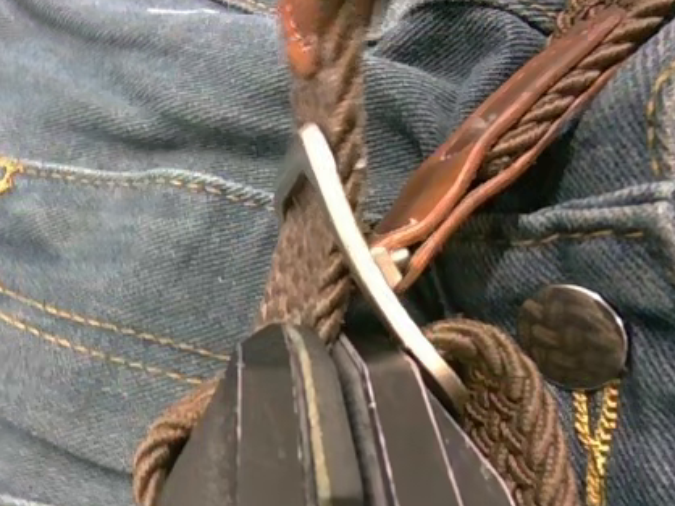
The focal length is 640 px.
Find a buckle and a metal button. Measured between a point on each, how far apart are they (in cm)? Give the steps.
Buckle: at (312, 159), depth ≈ 8.1 cm
Metal button: at (570, 332), depth ≈ 8.8 cm
Gap across the image ≈ 4.3 cm
Depth gap = 8.8 - 8.1 = 0.7 cm
Distance = √(gap across the image² + depth gap²) = √(4.3² + 0.7²) = 4.4 cm
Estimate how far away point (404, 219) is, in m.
0.092
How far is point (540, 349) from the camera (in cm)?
9.1
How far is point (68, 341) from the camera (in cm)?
13.0
